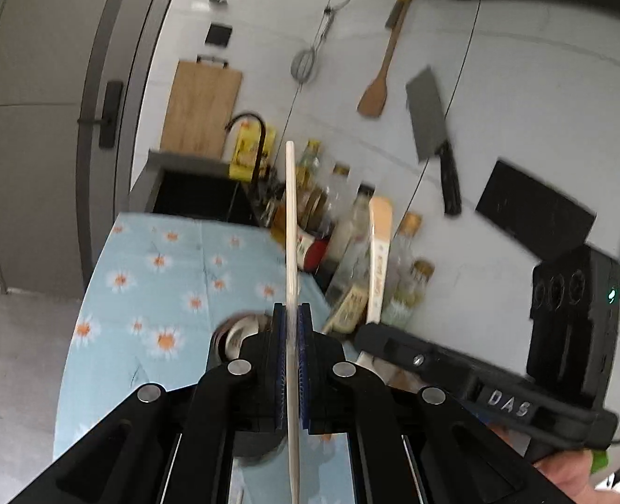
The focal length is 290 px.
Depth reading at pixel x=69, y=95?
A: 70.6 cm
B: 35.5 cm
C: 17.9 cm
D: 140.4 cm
A
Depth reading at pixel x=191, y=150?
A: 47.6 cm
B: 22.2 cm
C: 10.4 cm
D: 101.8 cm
D
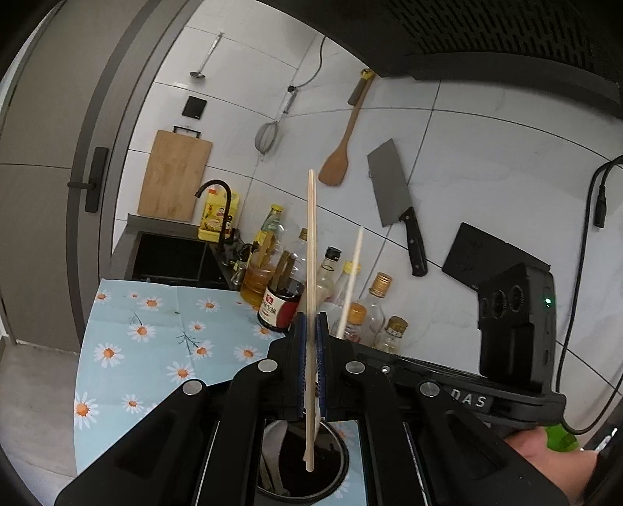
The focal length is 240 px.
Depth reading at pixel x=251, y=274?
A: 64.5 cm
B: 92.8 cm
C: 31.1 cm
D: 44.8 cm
A
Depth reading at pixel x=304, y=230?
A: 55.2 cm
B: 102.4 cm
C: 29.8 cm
A
